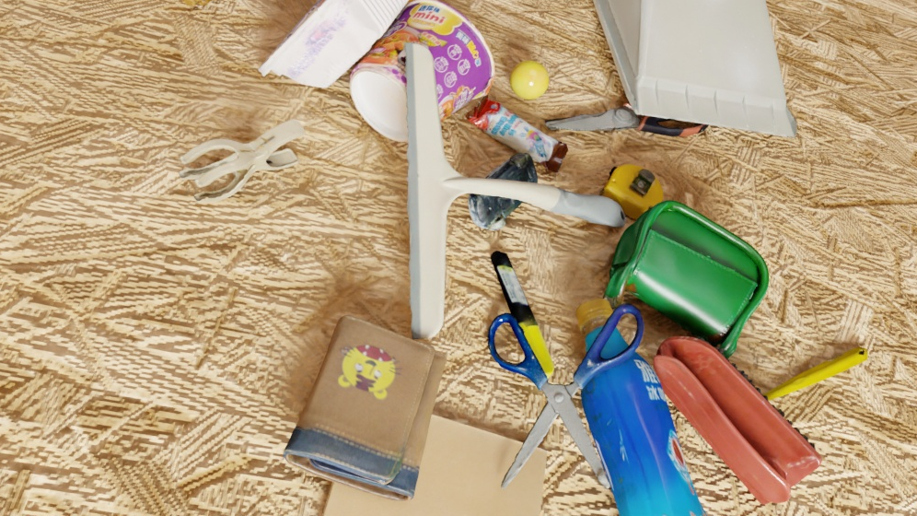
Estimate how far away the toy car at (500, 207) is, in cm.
76.3
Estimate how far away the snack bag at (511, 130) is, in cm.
82.6
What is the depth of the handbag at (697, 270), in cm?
75.6
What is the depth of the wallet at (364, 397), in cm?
58.7
